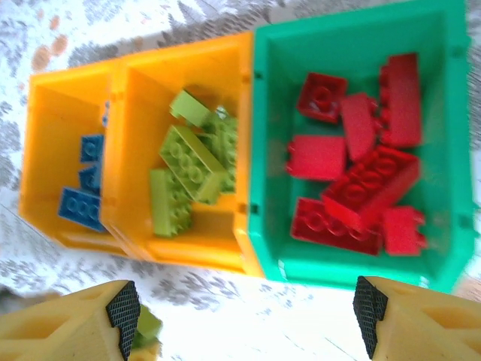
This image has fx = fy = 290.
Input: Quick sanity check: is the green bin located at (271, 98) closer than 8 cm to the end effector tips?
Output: No.
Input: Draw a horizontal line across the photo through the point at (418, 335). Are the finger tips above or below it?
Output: Above.
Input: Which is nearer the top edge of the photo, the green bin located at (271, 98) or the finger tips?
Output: The green bin located at (271, 98).
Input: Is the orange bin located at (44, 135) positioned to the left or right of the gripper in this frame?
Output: left
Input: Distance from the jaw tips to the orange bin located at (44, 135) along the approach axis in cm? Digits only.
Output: 21.9
